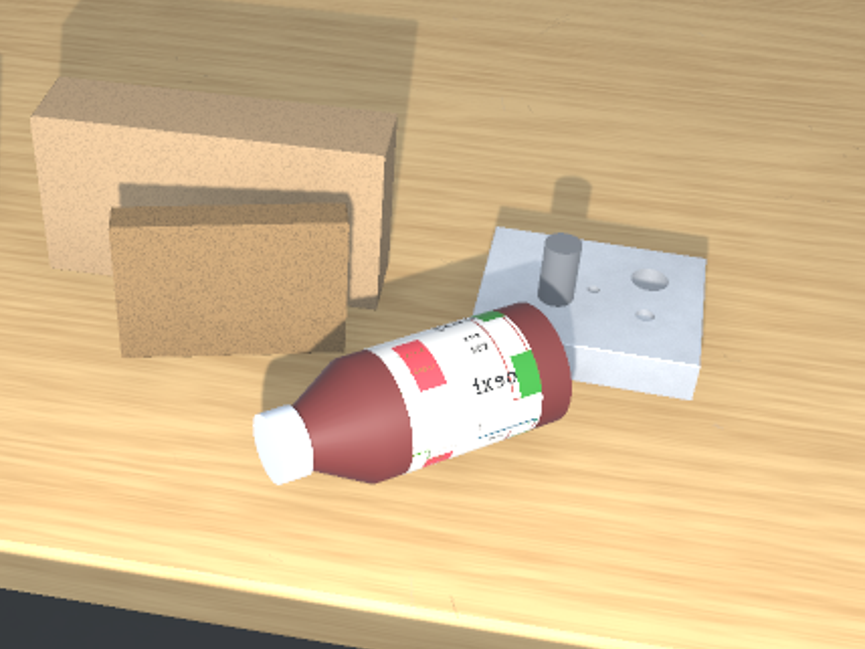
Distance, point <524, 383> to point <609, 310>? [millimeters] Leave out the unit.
95
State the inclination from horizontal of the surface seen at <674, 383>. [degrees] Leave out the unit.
90
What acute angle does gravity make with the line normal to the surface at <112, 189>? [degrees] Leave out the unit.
90
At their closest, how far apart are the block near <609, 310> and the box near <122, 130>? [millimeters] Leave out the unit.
48
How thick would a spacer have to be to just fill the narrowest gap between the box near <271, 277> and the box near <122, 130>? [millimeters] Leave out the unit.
18
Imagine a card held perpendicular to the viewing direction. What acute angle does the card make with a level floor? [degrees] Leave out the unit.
52
